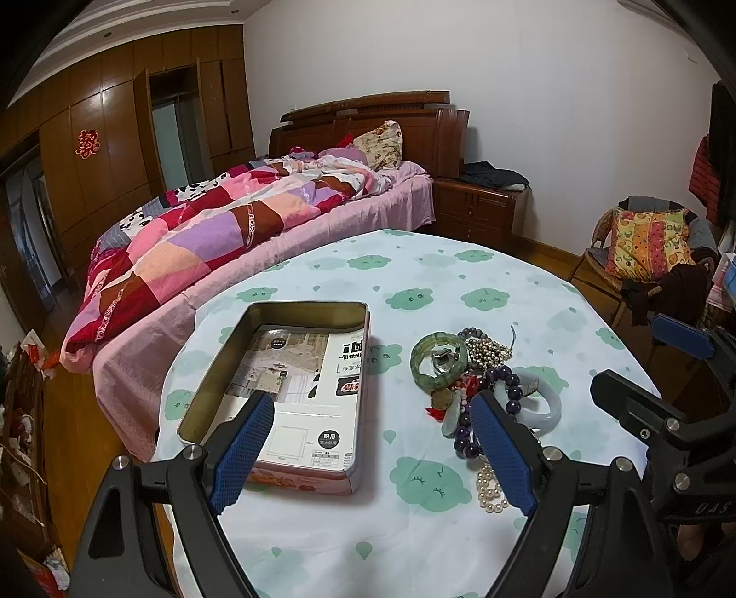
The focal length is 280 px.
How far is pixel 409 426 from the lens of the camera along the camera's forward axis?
24.0 cm

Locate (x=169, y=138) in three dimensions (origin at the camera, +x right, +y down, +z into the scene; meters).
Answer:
(-2.679, -2.367, 2.456)

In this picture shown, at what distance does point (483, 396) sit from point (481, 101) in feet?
6.693

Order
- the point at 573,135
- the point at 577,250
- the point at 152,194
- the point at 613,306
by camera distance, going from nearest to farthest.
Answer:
1. the point at 613,306
2. the point at 573,135
3. the point at 577,250
4. the point at 152,194

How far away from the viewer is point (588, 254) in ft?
2.843

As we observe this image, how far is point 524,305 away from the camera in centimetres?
35.4

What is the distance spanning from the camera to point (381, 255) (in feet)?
1.585

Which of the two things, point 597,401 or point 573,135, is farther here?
point 573,135

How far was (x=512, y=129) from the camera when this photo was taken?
136.1 centimetres

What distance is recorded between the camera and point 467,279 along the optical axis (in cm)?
41.2

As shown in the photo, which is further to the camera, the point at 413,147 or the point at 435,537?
the point at 413,147

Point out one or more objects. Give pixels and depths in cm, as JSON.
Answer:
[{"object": "open pink tin", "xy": [295, 382], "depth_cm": 28.5}, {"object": "printed paper sheet", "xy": [318, 382], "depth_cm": 28.4}]

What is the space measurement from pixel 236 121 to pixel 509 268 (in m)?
3.661

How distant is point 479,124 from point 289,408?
2.007 metres

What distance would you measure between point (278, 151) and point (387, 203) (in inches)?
71.71

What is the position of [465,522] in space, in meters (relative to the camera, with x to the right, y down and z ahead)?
(0.070, 0.153, 0.162)

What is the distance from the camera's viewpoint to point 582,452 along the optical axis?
179 mm

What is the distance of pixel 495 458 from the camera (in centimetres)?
8.3
